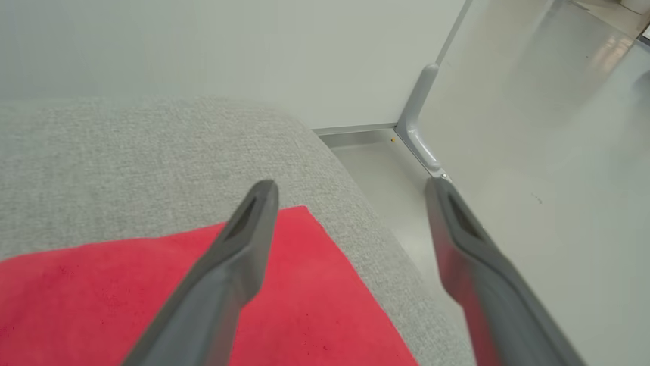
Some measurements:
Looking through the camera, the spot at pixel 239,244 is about 3.4 inches away.
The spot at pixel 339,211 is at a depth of 10.8 inches.
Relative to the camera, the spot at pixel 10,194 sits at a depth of 7.7 inches.
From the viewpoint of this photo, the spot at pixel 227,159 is 10.7 inches away.
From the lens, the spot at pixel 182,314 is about 2.7 inches away.
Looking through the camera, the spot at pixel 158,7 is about 19.3 inches away.
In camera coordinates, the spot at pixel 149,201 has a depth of 8.7 inches.
